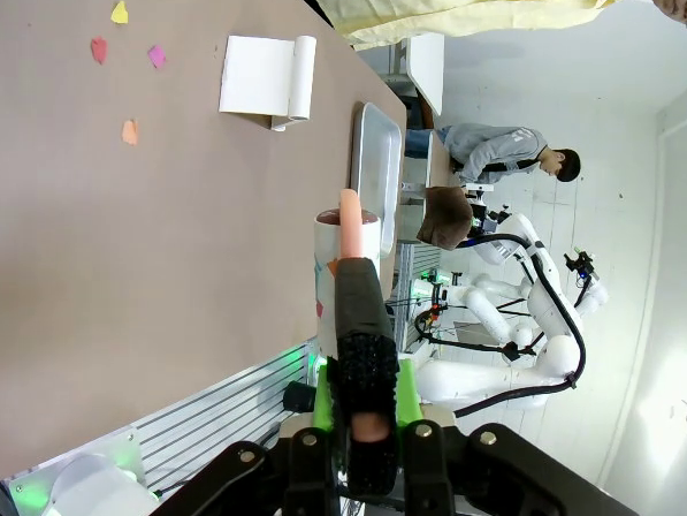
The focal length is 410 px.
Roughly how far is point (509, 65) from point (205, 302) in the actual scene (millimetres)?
3539
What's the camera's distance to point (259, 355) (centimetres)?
62.9
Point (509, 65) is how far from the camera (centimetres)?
314.2
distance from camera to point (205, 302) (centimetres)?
50.0
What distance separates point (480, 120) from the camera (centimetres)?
377.3
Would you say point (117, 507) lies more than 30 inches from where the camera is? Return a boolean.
False
